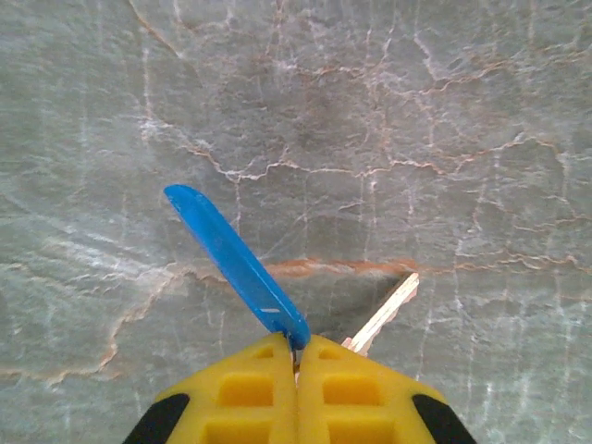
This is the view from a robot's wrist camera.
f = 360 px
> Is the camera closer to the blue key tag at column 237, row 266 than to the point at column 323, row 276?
yes
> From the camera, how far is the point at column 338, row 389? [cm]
7.3 cm
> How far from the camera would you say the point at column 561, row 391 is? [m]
0.128 m
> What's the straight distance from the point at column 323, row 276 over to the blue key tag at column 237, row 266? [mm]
32 mm
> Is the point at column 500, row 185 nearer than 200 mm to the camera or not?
yes
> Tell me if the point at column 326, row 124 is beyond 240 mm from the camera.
no
